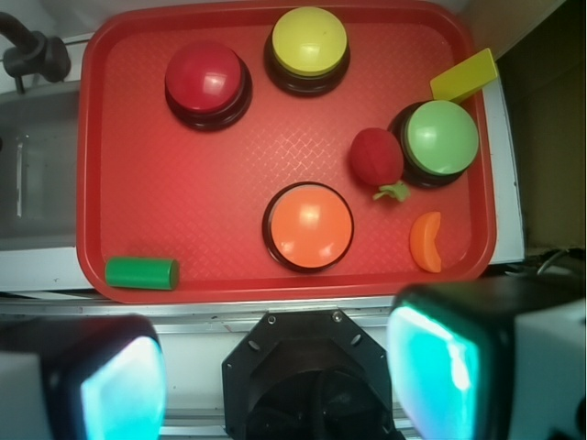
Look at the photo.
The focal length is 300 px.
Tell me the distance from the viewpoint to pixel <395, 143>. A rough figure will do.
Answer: 27 centimeters.
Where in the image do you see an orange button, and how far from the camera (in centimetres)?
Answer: <311, 226>, 26 centimeters
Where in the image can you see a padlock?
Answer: Not in view.
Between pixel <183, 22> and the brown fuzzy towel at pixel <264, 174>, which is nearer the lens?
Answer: Not found.
